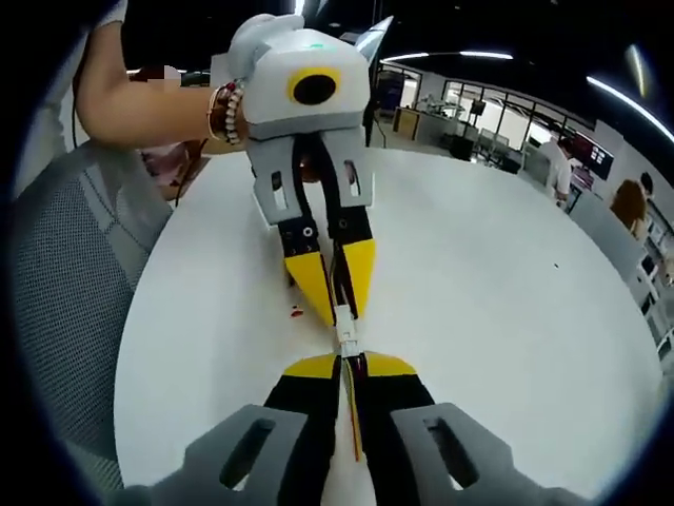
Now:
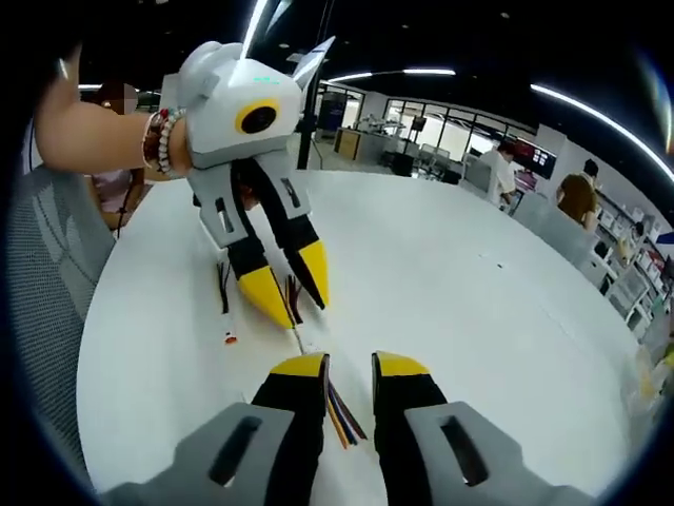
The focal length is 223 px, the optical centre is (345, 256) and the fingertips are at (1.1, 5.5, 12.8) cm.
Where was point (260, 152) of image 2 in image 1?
[323, 128]
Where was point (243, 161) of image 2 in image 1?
[306, 136]
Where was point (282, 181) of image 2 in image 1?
[345, 163]
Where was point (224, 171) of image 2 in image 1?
[285, 144]
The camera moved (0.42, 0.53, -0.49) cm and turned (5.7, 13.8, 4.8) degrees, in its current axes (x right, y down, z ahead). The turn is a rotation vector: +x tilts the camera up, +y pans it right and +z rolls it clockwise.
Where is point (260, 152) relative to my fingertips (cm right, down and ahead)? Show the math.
Match in image 1: (323, 128)
Lens distortion: too large to triangulate
Depth by eye ≈ 14.5 cm
Right of the camera ≈ -6.3 cm
Down from the camera ≈ -7.8 cm
Offset = (right, down, depth) - fingertips = (-6.3, -7.8, 14.5) - (1.1, 5.5, 12.8) = (-7.4, -13.3, 1.7) cm
Between the fingers? no
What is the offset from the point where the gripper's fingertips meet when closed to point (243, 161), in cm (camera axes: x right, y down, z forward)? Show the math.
Match in image 1: (306, 136)
Lens distortion: too large to triangulate
Depth by eye ≈ 15.1 cm
Right of the camera ≈ -8.0 cm
Down from the camera ≈ -7.4 cm
Offset = (right, down, depth) - fingertips = (-8.0, -7.4, 15.1) - (1.1, 5.5, 12.8) = (-9.1, -12.9, 2.3) cm
Between the fingers? no
